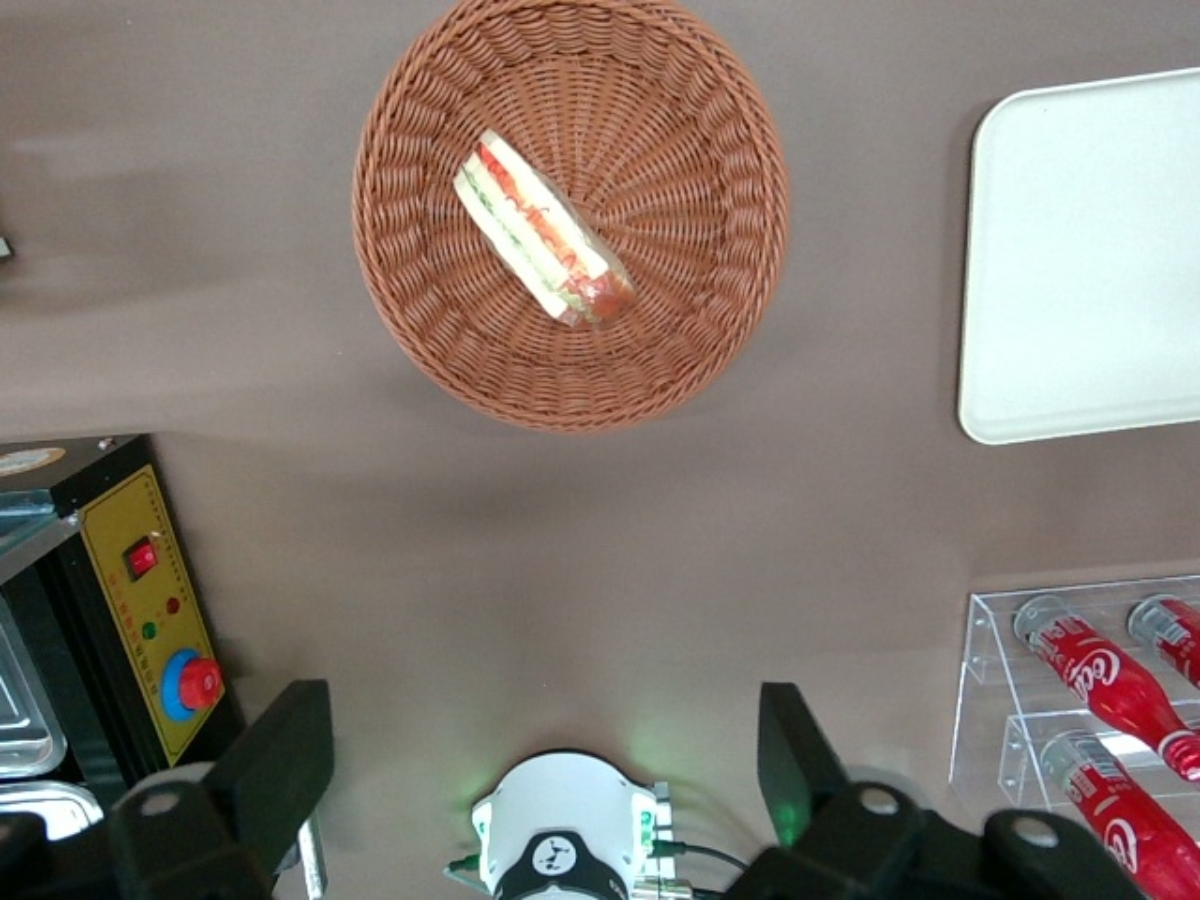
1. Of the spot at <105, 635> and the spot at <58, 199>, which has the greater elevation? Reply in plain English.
The spot at <105, 635> is higher.
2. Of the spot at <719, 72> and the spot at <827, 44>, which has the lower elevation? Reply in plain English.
It's the spot at <827, 44>.
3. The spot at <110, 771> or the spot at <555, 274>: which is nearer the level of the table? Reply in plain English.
It's the spot at <555, 274>.
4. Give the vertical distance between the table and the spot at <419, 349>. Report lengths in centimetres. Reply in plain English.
Its height is 5.5 centimetres.
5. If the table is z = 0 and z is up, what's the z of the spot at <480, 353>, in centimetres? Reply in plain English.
Its height is 2.4 centimetres.
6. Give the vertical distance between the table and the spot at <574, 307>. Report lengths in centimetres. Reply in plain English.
It's 13.2 centimetres up.
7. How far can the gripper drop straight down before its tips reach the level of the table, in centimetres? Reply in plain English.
The drop is 43.5 centimetres.
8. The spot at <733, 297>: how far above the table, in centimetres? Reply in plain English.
It's 4.2 centimetres up.
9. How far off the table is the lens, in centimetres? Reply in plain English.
It's 56.8 centimetres up.
